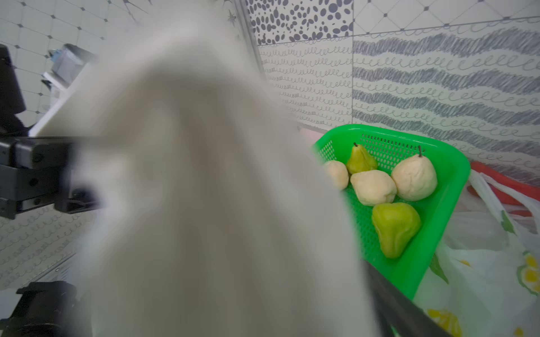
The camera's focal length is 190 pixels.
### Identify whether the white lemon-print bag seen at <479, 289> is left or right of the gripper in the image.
Right, that's it.

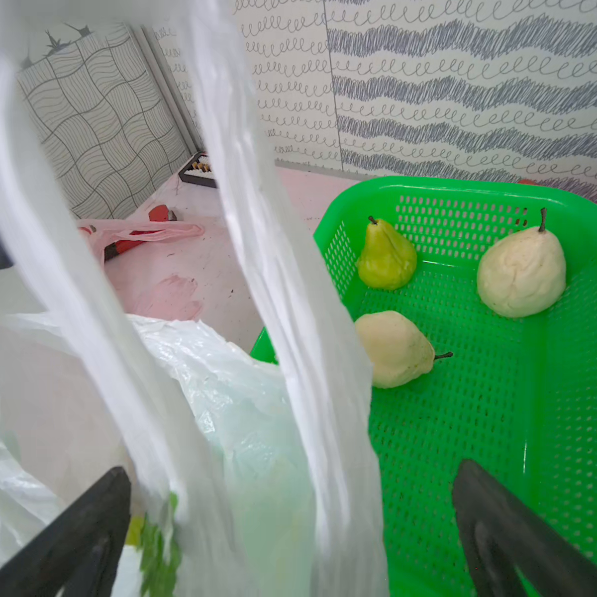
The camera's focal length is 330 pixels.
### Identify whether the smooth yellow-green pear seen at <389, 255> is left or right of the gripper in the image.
Right, that's it.

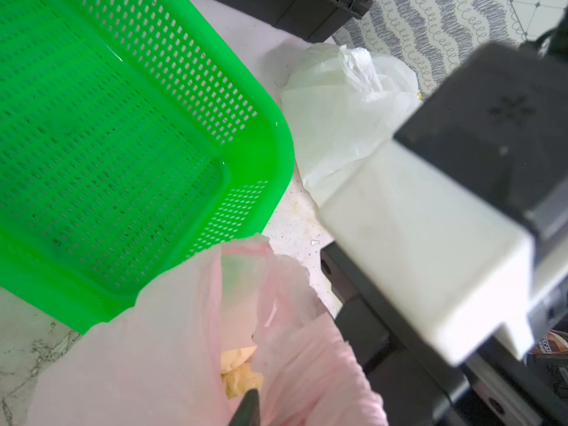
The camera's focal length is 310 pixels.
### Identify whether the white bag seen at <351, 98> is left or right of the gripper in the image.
Right, that's it.

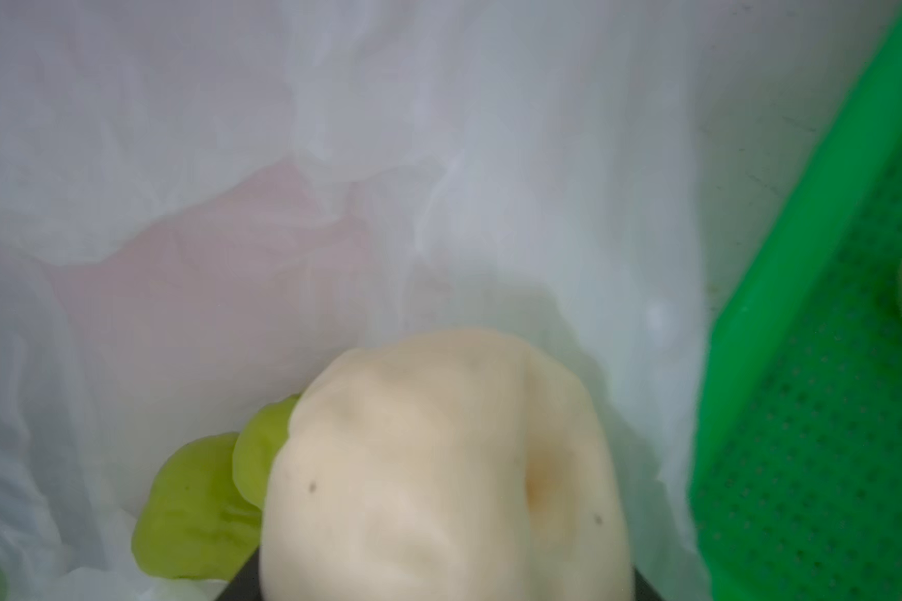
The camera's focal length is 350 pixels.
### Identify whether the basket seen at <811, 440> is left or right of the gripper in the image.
Right, that's it.

